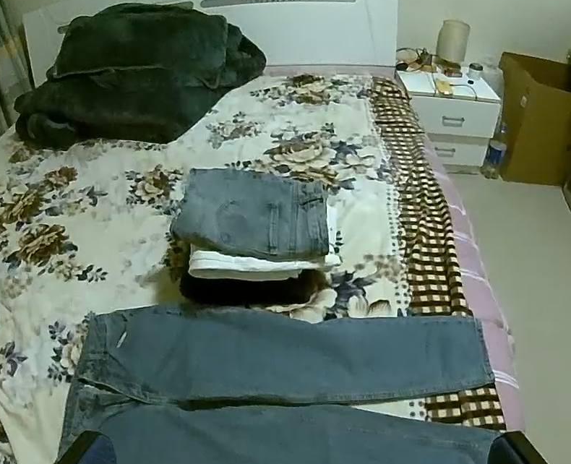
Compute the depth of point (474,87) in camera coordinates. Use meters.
1.86 m
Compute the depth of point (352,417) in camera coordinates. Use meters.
0.74 m
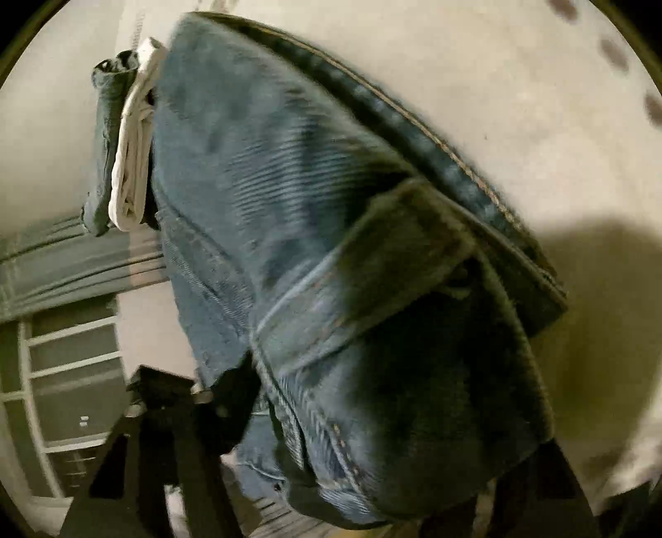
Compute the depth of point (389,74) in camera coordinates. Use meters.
0.09 m
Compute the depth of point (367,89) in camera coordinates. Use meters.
0.09 m
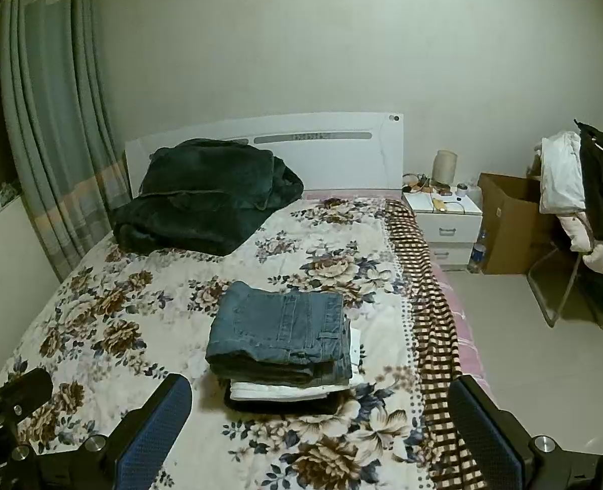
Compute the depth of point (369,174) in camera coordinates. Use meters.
1.83 m
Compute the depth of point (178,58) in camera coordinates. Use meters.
1.58 m
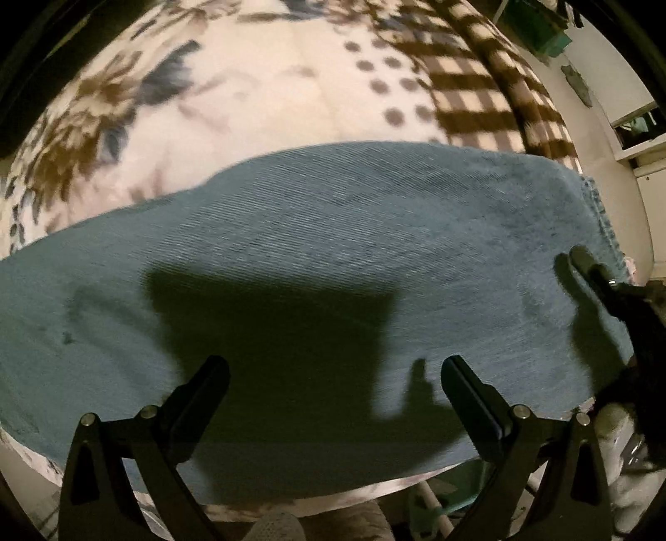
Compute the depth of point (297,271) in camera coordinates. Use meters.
0.13 m
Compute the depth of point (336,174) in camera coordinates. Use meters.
0.12 m
